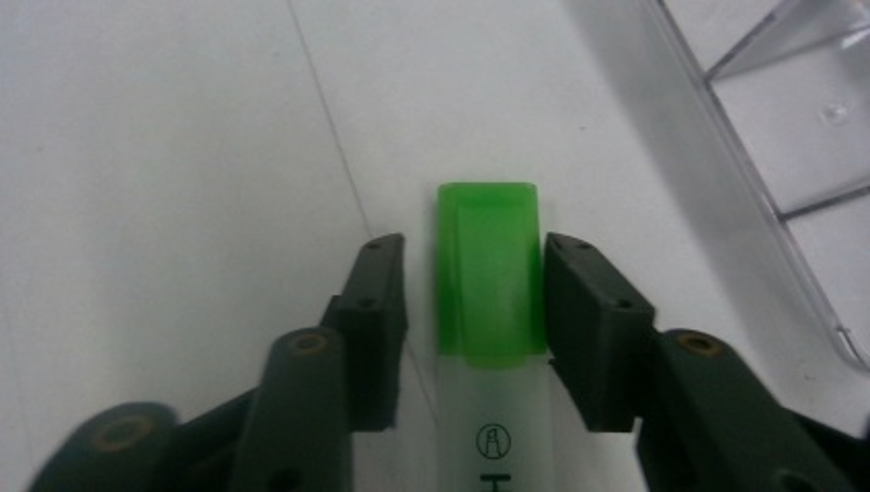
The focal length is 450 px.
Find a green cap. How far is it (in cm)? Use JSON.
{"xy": [491, 310], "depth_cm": 9.7}
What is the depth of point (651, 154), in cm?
11.8
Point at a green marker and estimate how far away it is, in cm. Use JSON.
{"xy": [493, 394], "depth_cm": 9.3}
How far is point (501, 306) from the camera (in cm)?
9.7
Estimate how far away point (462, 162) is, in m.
0.12
